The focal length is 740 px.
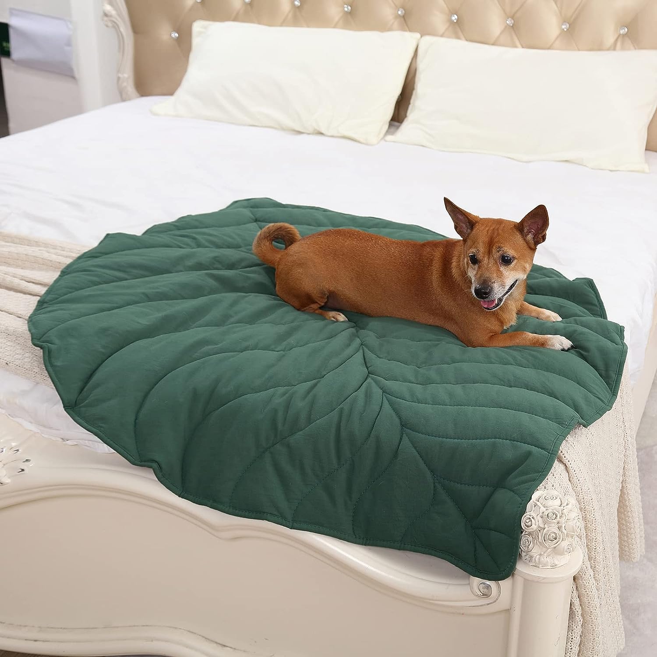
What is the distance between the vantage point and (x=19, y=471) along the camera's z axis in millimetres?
1149

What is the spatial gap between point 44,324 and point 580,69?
6.03 ft

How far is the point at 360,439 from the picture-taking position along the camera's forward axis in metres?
1.01

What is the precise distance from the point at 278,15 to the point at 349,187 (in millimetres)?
1194

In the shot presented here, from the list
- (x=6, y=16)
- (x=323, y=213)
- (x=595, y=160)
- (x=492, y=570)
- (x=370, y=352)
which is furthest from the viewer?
(x=6, y=16)

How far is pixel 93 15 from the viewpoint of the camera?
3.20 metres

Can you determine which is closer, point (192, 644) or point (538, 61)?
point (192, 644)

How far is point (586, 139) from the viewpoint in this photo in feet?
7.34

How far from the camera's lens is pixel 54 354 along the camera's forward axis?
114 centimetres

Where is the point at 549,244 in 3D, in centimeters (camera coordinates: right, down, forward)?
(51, -19, 170)

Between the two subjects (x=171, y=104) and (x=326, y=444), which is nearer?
(x=326, y=444)

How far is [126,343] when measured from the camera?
1.19m

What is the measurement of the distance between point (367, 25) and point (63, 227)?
60.7 inches

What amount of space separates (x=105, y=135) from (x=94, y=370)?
1570 millimetres

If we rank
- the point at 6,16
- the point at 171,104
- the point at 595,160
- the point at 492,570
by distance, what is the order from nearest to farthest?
the point at 492,570 < the point at 595,160 < the point at 171,104 < the point at 6,16

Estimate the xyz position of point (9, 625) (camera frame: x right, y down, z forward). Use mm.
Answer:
(-568, 530, 1311)

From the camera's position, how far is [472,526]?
3.12 feet

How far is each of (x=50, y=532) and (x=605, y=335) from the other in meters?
0.99

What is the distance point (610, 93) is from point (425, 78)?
602 millimetres

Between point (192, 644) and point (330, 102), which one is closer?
point (192, 644)

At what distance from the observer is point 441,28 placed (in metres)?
2.64

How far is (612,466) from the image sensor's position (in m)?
1.20

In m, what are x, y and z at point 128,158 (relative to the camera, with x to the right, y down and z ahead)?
(-0.61, -0.52, 2.25)
